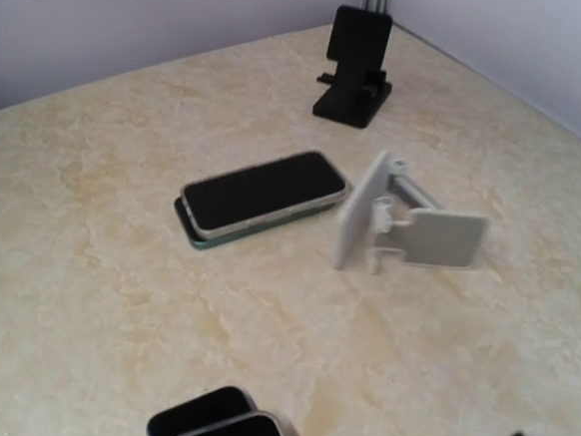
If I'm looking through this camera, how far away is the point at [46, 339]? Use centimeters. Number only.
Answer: 36.9
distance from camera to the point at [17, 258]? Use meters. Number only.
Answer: 0.428
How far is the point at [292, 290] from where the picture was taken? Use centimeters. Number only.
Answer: 41.6
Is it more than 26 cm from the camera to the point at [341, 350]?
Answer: yep
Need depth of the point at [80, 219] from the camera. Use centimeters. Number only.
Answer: 46.6
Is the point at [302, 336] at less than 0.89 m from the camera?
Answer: yep
